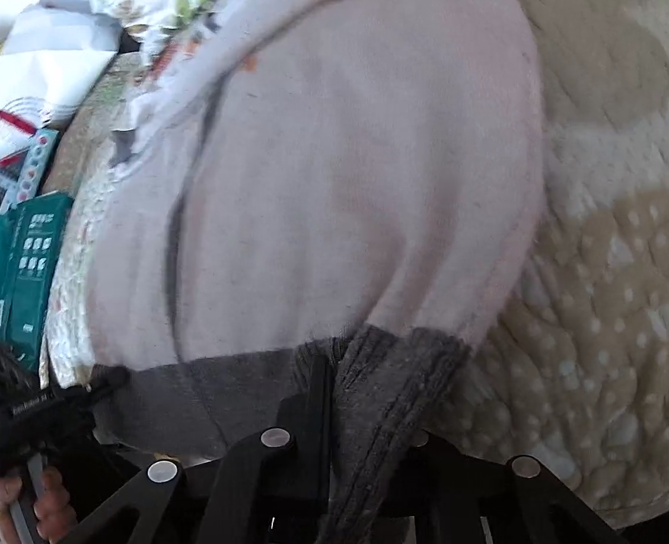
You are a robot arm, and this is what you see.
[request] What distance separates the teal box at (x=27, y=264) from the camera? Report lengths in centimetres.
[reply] roughly 52.3 centimeters
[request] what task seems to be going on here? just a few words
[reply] folding or arranging a garment
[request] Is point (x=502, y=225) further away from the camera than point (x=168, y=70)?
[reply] no
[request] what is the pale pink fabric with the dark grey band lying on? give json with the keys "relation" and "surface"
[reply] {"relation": "on", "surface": "beige quilted cover with light dots"}
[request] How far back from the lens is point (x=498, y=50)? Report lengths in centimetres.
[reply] roughly 10.5 centimeters
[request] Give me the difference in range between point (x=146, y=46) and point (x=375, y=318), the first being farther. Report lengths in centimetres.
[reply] roughly 40.2 centimeters
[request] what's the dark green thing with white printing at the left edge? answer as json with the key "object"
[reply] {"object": "box"}
